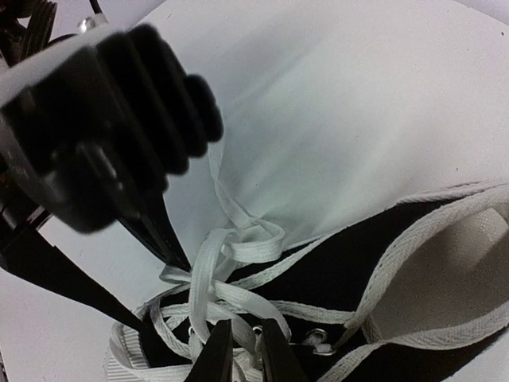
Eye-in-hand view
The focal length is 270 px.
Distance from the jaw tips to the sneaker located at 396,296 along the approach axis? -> 2.6 centimeters.
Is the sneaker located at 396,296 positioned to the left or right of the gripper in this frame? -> Right.
